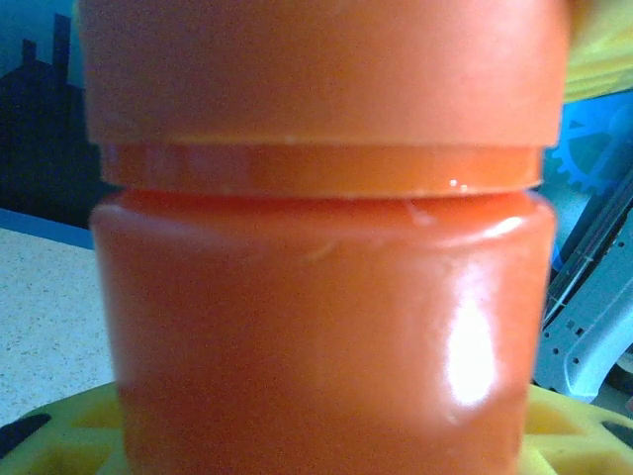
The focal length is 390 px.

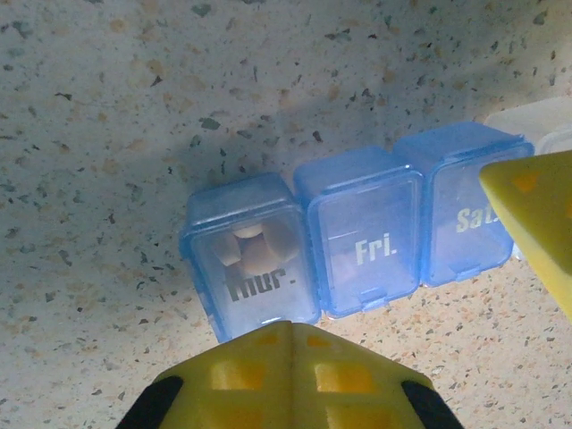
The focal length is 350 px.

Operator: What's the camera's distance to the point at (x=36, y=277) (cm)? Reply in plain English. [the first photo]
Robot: The distance between the lens and the point at (x=36, y=277) is 48.9 cm.
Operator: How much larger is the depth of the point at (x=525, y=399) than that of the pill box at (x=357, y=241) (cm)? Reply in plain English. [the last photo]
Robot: The camera's distance to the point at (x=525, y=399) is greater than its distance to the pill box at (x=357, y=241) by 7.1 cm.
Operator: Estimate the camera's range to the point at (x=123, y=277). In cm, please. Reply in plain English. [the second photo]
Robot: The point at (x=123, y=277) sits 10.1 cm from the camera.
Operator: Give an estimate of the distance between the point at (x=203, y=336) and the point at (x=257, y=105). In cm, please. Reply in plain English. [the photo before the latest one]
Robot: The segment joining the point at (x=203, y=336) and the point at (x=257, y=105) has a length of 2.9 cm.
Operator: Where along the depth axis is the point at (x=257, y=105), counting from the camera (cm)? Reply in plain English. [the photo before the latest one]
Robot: The depth of the point at (x=257, y=105) is 4.4 cm.
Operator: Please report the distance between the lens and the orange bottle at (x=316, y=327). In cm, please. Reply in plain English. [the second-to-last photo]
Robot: The camera is separated from the orange bottle at (x=316, y=327) by 4.6 cm.
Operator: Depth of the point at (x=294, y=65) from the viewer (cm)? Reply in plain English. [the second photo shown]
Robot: The scene depth at the point at (x=294, y=65) is 9.0 cm.
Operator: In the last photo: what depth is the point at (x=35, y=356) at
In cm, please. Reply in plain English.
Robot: Along the camera's viewing axis, the point at (x=35, y=356) is 10.4 cm out.
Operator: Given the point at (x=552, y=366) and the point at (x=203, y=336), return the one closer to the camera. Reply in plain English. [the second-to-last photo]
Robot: Out of the point at (x=552, y=366) and the point at (x=203, y=336), closest to the camera is the point at (x=203, y=336).
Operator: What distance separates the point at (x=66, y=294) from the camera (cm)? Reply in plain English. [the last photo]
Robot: Looking through the camera, the point at (x=66, y=294) is about 9.9 cm away.
